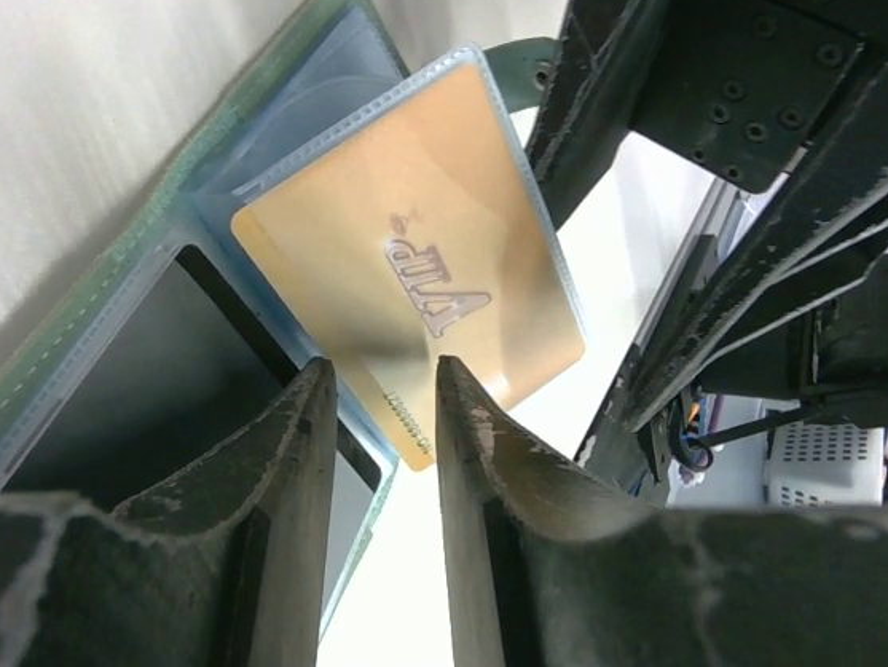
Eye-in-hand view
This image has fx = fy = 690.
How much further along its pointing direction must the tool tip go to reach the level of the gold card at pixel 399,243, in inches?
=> 0.5 inches.
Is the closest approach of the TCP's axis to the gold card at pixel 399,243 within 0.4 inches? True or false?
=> False.
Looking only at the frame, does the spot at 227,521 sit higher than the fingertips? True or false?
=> False.
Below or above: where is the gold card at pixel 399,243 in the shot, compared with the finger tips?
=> Above.
